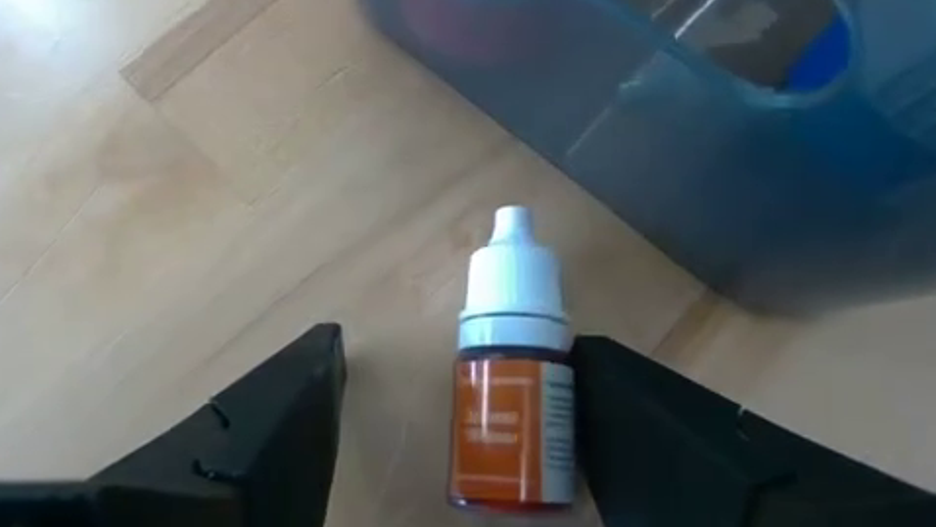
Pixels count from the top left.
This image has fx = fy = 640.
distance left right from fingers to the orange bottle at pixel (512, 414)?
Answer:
right: 0.3 inches
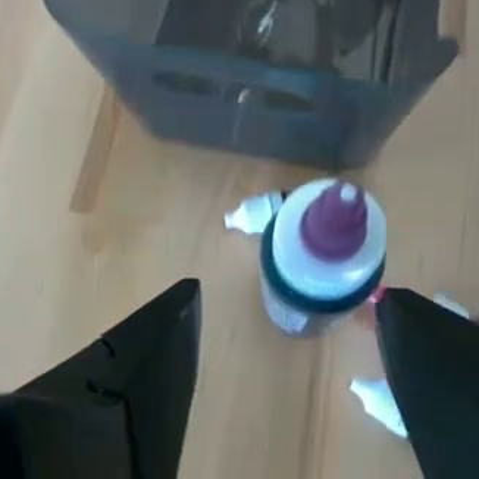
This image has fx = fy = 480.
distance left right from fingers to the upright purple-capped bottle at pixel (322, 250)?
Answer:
right: 0.3 inches
